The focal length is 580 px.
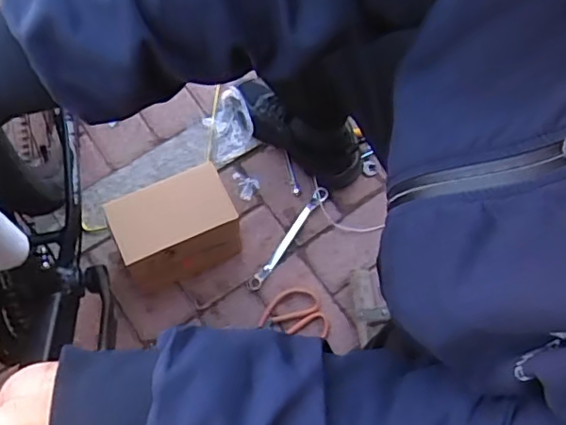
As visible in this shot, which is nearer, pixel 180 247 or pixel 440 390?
pixel 440 390

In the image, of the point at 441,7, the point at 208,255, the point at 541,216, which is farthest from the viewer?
the point at 208,255

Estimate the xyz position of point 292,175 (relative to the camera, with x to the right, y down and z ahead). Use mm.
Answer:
(18, -66, 1036)

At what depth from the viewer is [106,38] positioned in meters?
0.339

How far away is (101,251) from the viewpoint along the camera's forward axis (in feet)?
3.233

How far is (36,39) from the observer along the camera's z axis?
1.098ft

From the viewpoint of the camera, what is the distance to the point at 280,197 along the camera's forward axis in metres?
1.026

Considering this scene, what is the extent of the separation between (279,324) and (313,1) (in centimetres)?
68.3

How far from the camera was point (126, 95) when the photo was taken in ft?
1.193

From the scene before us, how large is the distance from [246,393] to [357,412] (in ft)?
0.233

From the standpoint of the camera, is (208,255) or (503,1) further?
(208,255)

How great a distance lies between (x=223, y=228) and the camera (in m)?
0.842

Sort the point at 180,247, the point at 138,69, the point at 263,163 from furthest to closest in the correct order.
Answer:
the point at 263,163 → the point at 180,247 → the point at 138,69

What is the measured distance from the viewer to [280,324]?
3.102 feet

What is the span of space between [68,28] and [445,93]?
0.720ft

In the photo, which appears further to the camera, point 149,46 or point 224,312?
point 224,312

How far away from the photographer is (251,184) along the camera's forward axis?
3.414 feet

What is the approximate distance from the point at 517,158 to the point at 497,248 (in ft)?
0.162

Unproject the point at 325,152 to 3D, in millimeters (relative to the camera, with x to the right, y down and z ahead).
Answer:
(73, -102, 993)

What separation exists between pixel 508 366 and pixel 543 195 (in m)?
0.084

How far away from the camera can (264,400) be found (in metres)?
0.333

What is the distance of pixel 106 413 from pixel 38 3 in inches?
9.41

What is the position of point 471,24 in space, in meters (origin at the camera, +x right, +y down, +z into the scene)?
(0.098, -0.098, 0.304)
